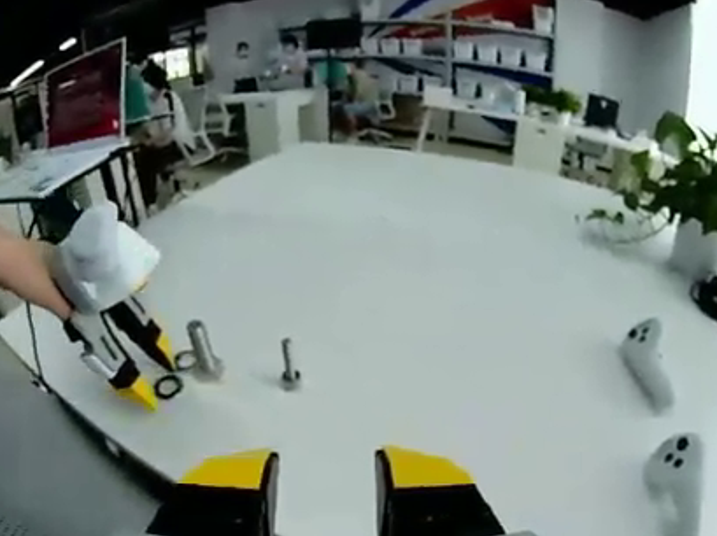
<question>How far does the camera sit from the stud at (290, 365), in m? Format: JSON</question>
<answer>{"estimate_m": 0.35}</answer>
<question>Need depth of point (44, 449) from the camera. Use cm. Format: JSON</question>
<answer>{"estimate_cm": 25}</answer>
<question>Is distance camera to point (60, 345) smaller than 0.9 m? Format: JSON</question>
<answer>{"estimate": true}</answer>
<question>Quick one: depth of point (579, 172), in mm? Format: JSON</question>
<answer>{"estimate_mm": 3611}</answer>
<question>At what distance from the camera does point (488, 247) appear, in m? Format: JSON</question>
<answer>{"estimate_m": 0.63}</answer>
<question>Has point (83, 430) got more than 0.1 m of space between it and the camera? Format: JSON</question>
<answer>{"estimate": true}</answer>
